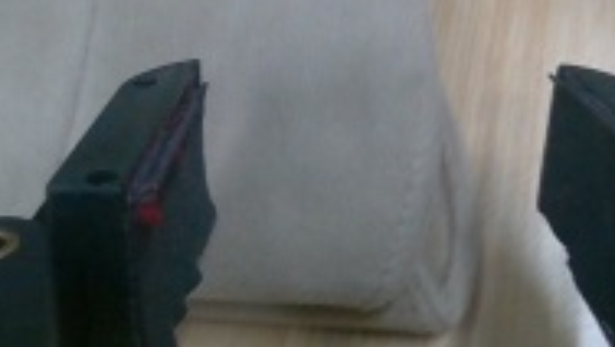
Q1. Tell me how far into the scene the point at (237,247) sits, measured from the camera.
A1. around 10.4 cm

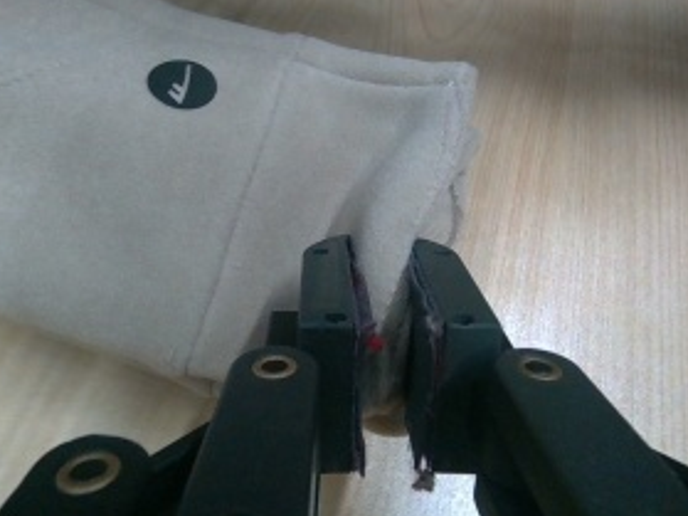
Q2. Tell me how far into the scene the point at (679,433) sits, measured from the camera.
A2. around 13.0 cm

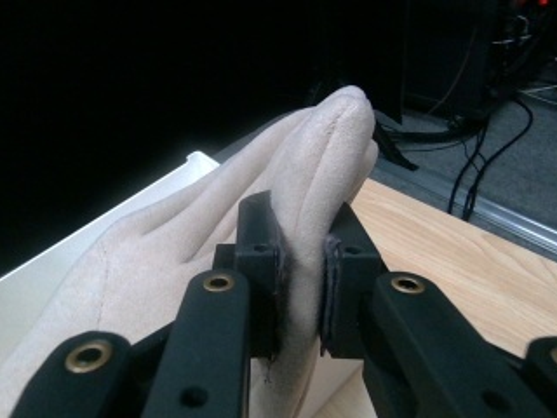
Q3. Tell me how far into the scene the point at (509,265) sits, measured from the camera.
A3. around 39.9 cm

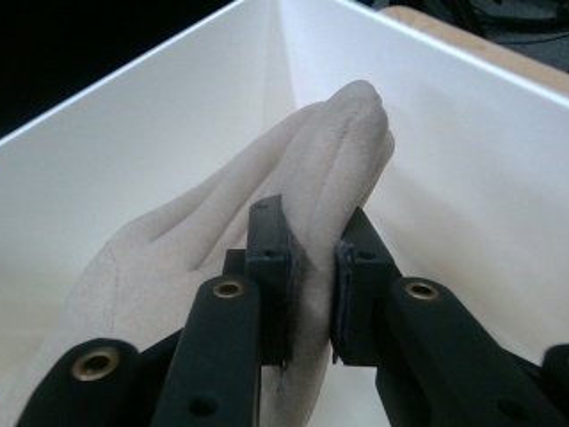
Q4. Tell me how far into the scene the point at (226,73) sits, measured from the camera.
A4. around 21.4 cm

